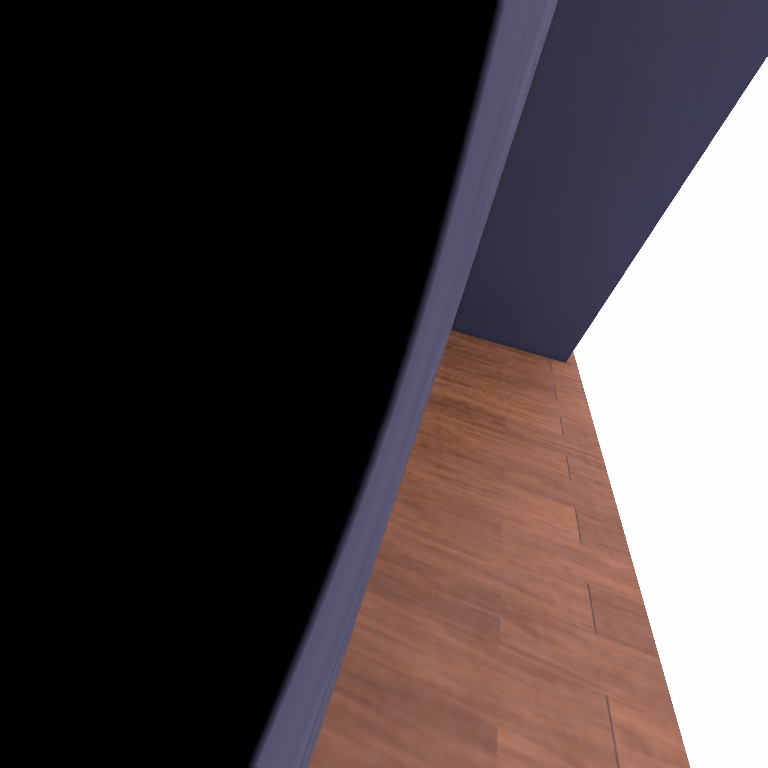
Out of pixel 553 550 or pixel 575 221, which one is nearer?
pixel 553 550

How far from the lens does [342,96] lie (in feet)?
0.77

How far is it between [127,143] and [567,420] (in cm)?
243.3

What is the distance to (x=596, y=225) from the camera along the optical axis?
205.0 cm

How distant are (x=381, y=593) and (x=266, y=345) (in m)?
1.28

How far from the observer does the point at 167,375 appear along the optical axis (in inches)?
6.35

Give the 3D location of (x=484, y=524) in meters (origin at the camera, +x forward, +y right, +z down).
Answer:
(1.467, 0.477, 0.667)

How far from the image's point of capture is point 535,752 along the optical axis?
3.087 feet

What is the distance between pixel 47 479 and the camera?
0.12 m

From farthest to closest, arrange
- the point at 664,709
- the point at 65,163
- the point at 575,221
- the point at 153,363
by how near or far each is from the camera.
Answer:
1. the point at 575,221
2. the point at 664,709
3. the point at 153,363
4. the point at 65,163

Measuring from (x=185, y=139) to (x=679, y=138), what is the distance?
2652mm

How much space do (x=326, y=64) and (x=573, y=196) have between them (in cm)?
241.2

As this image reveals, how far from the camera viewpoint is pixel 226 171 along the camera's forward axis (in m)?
0.16

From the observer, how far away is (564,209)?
2053 mm

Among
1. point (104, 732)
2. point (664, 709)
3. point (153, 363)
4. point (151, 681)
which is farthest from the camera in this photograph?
point (664, 709)

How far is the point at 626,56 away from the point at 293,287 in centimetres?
249.2

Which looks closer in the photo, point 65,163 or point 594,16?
point 65,163

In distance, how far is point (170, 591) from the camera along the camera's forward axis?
0.22 metres

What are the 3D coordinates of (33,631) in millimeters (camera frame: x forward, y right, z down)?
(136, -154, 109)

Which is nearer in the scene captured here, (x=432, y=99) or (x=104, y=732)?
(x=104, y=732)

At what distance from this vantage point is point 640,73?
1620mm

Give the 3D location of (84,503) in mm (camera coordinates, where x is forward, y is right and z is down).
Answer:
(140, -136, 54)

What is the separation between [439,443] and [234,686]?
1472 millimetres
